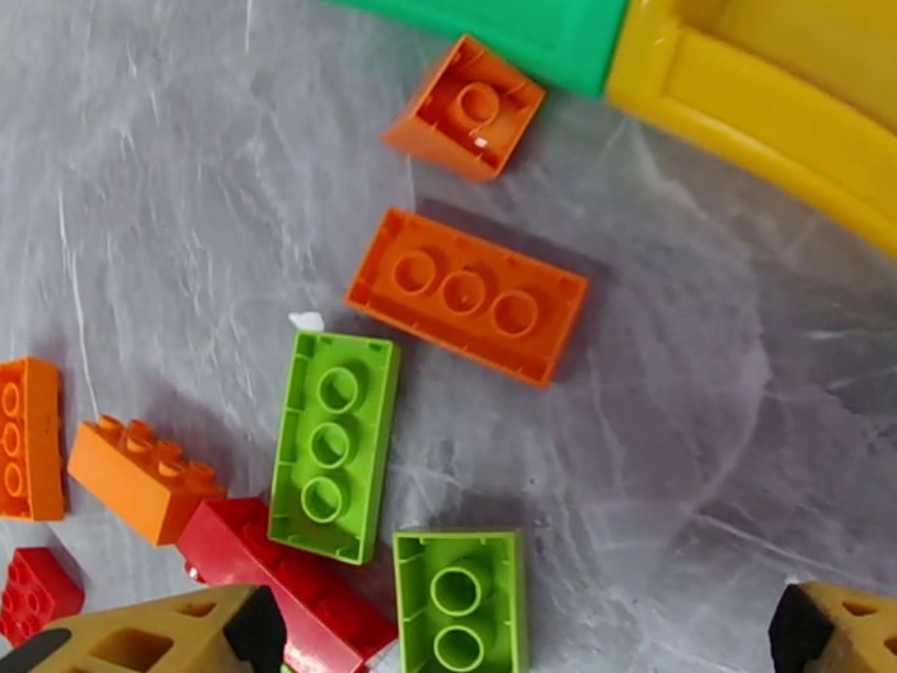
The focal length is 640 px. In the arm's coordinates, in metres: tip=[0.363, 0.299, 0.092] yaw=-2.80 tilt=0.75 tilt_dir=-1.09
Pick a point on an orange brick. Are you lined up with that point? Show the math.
Orange brick: pixel (138, 474)
Where the gripper would land if it went straight down: (568, 561)
Gap right in the image ≈ -0.125 m
Gap up in the image ≈ 0.018 m
Image right, in the arm's axes = (cos(yaw), sin(yaw)) = (cos(-2.80), sin(-2.80)) = (-0.942, -0.335)
Image up, in the arm's axes = (-sin(yaw), cos(yaw)) = (0.335, -0.942)
Move = gap right × image right + gap up × image up = -0.125 × (-0.942, -0.335) + 0.018 × (0.335, -0.942) = (0.124, 0.025) m
New position = tip + move = (0.363, 0.299) + (0.124, 0.025) = (0.487, 0.324) m
Length of the move = √(0.124² + 0.025²) = 0.126 m
Lined up (within 0.02 m)? 0.126 ≥ 0.02, so no
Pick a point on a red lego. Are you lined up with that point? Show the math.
Red lego: pixel (335, 628)
Where the gripper would land if it went straight down: (568, 561)
Gap right in the image ≈ -0.060 m
Gap up in the image ≈ -0.019 m
Image right, in the arm's axes = (cos(yaw), sin(yaw)) = (cos(-2.80), sin(-2.80)) = (-0.942, -0.335)
Image up, in the arm's axes = (-sin(yaw), cos(yaw)) = (0.335, -0.942)
Move = gap right × image right + gap up × image up = -0.060 × (-0.942, -0.335) + (-0.019) × (0.335, -0.942) = (0.050, 0.038) m
New position = tip + move = (0.363, 0.299) + (0.050, 0.038) = (0.413, 0.337) m
Length of the move = √(0.050² + 0.038²) = 0.063 m
Lined up (within 0.02 m)? 0.063 ≥ 0.02, so no
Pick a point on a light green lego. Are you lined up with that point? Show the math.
Light green lego: pixel (326, 485)
Where the gripper would land if it went straight down: (568, 561)
Gap right in the image ≈ -0.070 m
Gap up in the image ≈ 0.021 m
Image right, in the arm's axes = (cos(yaw), sin(yaw)) = (cos(-2.80), sin(-2.80)) = (-0.942, -0.335)
Image up, in the arm's axes = (-sin(yaw), cos(yaw)) = (0.335, -0.942)
Move = gap right × image right + gap up × image up = -0.070 × (-0.942, -0.335) + 0.021 × (0.335, -0.942) = (0.073, 0.004) m
New position = tip + move = (0.363, 0.299) + (0.073, 0.004) = (0.436, 0.303) m
Length of the move = √(0.073² + 0.004²) = 0.073 m
Lined up (within 0.02 m)? 0.073 ≥ 0.02, so no
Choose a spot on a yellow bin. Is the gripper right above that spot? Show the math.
Yellow bin: pixel (864, 26)
Where the gripper would land if it went straight down: (568, 561)
Gap right in the image ≈ 0.116 m
Gap up in the image ≈ 0.174 m
Image right, in the arm's axes = (cos(yaw), sin(yaw)) = (cos(-2.80), sin(-2.80)) = (-0.942, -0.335)
Image up, in the arm's axes = (-sin(yaw), cos(yaw)) = (0.335, -0.942)
Move = gap right × image right + gap up × image up = 0.116 × (-0.942, -0.335) + 0.174 × (0.335, -0.942) = (-0.051, -0.203) m
New position = tip + move = (0.363, 0.299) + (-0.051, -0.203) = (0.312, 0.096) m
Length of the move = √((-0.051)² + (-0.203)²) = 0.209 m
Lined up (within 0.02 m)? 0.209 ≥ 0.02, so no
